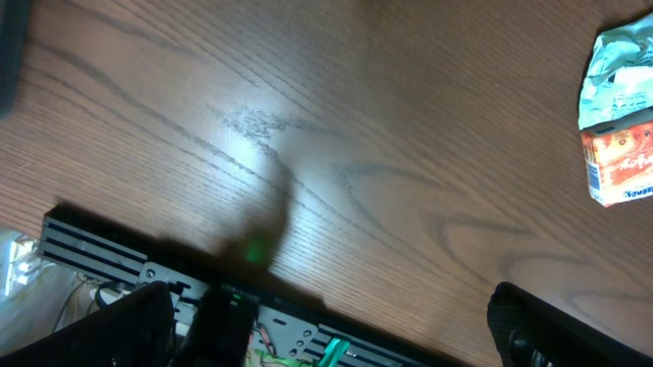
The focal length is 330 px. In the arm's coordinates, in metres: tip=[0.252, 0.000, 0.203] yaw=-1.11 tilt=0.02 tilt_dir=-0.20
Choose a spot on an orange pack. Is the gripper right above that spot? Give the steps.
Orange pack: at (617, 141)
Where the gripper would land: (325, 116)
Error right in the image ≈ 0.243 m
Error up in the image ≈ -0.010 m
Image right, in the arm's axes = (cos(yaw), sin(yaw)) = (cos(-1.11), sin(-1.11)) = (0.445, -0.896)
Image up, in the arm's axes = (-sin(yaw), cos(yaw)) = (0.896, 0.445)
Move = error right · image right + error up · image up = 0.243 · (0.445, -0.896) + (-0.010) · (0.896, 0.445) = (0.099, -0.222) m
Goal = tip + move = (0.252, 0.000) + (0.099, -0.222) = (0.351, -0.222) m
Length of the move = √(0.099² + (-0.222)²) = 0.243 m
Lined up (within 0.02 m)? 0.243 ≥ 0.02, so no
